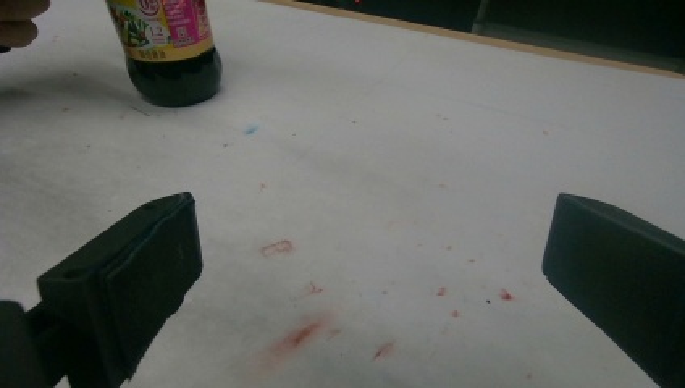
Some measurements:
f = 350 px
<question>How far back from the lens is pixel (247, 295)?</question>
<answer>14.7 centimetres</answer>
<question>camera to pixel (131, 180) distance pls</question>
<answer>19.7 centimetres</answer>
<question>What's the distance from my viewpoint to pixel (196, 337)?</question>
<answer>13.3 centimetres</answer>
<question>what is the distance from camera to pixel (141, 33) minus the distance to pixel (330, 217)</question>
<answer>3.7 centimetres</answer>
